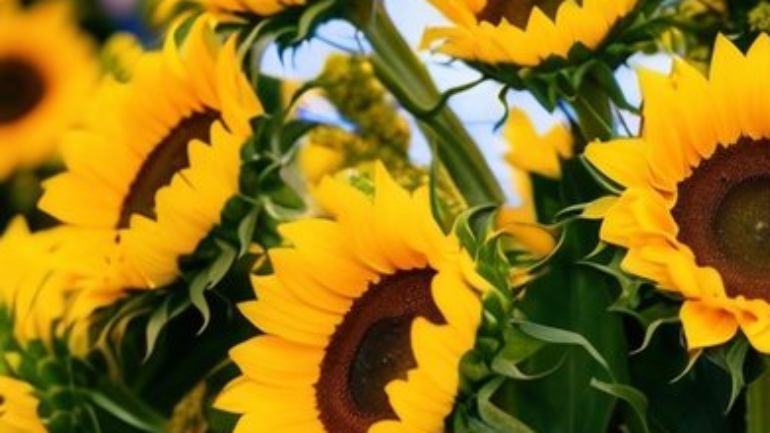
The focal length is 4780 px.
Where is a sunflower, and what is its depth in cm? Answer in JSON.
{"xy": [769, 199], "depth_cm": 183.5}
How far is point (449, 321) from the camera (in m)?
1.794
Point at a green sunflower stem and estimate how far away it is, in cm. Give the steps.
Position in the image: (426, 107)
Endpoints: (363, 8), (491, 205)
Apparent span = √((491 − 363)² + (205 − 8)²) = 235 px
Physical span ≈ 9.9 cm
Distance from the camera = focal length × physical span ÷ apparent span = 4780 × 9.9 ÷ 235 = 201.4 cm
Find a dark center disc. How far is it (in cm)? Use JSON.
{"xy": [769, 219], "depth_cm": 183.2}
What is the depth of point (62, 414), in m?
2.042
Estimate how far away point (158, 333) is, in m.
1.987
